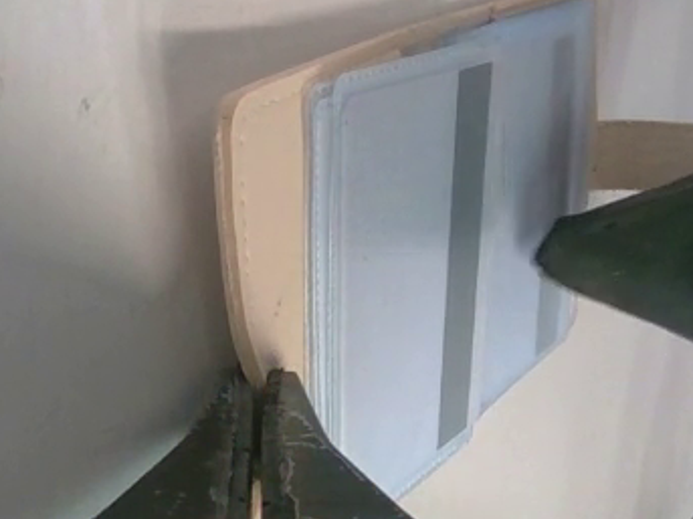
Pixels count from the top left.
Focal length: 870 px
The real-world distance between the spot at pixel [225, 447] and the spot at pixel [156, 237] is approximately 0.039 meters.
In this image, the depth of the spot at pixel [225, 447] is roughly 0.106 meters.
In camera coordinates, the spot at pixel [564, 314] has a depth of 0.261 meters.
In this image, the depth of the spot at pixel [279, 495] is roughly 0.092 meters.
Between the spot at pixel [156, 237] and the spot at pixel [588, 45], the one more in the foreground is the spot at pixel [156, 237].
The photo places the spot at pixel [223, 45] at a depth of 0.135 meters.
